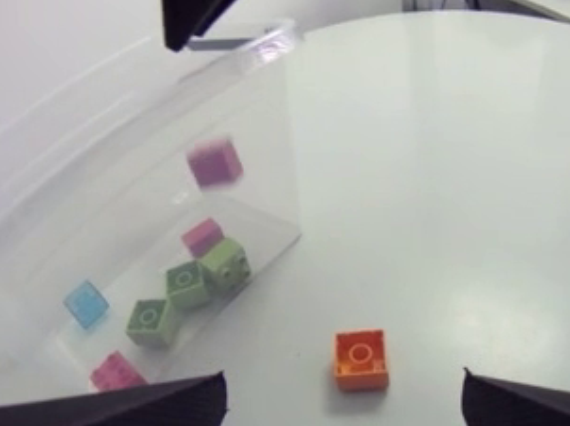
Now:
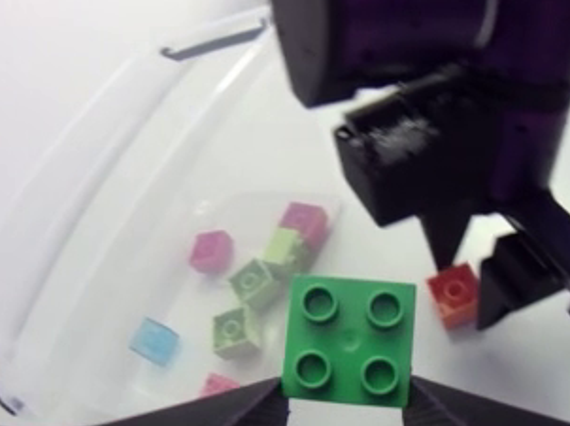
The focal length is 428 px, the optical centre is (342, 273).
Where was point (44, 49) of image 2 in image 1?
[101, 1]
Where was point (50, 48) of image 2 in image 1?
[107, 1]
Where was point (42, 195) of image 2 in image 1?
[30, 133]
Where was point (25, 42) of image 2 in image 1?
out of view
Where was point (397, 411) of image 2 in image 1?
out of view
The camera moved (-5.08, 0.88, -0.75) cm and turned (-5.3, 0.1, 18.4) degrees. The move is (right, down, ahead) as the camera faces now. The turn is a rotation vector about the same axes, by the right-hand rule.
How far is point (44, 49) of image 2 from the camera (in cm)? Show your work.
In image 1: (101, 1)
Lens distortion: too large to triangulate
Depth ≈ 45.8 cm
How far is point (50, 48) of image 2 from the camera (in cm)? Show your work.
In image 1: (107, 1)
Lens distortion: too large to triangulate
Depth ≈ 46.6 cm
